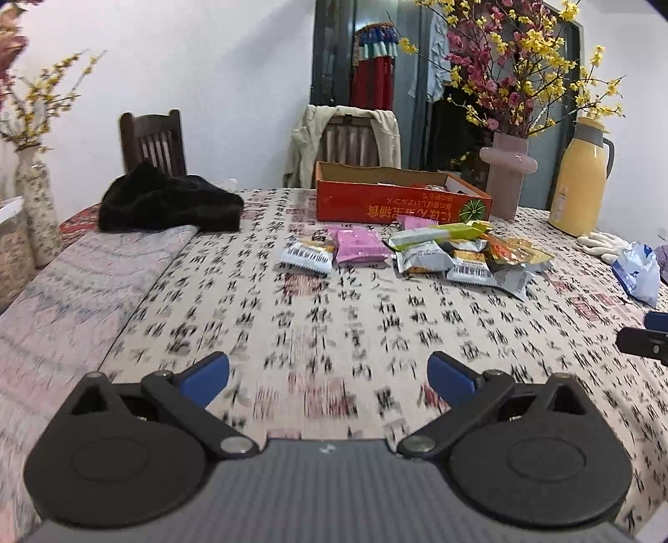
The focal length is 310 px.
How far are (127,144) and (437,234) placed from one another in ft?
2.852

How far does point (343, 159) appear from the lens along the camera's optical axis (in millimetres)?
1417

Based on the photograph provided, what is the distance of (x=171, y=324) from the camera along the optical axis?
0.266 meters

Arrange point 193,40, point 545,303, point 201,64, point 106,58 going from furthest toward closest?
point 201,64, point 193,40, point 106,58, point 545,303

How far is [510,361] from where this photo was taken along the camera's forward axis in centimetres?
24.2

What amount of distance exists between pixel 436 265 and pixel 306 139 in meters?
1.174

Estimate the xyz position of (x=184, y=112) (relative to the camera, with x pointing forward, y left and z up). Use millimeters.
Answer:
(1149, 644, 733)

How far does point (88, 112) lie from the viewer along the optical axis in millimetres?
523

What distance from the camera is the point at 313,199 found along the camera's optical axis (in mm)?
653

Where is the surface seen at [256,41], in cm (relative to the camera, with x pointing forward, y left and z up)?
(148.6, 44.3, 144.9)

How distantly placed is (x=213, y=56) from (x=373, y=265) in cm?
174.0

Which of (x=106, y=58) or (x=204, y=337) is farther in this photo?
(x=106, y=58)

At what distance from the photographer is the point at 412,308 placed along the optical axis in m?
0.314

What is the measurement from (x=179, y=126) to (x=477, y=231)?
1149 mm

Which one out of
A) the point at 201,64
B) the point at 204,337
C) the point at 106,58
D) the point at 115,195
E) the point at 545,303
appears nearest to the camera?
the point at 204,337

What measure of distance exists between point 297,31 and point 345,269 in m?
1.937

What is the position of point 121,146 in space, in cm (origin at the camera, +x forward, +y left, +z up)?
(71.0, 60.8, 38.1)

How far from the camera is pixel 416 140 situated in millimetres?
2029

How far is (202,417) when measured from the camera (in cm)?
6.8

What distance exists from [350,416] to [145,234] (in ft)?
1.345

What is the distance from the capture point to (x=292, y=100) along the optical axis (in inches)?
68.43

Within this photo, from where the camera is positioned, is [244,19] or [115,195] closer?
[115,195]
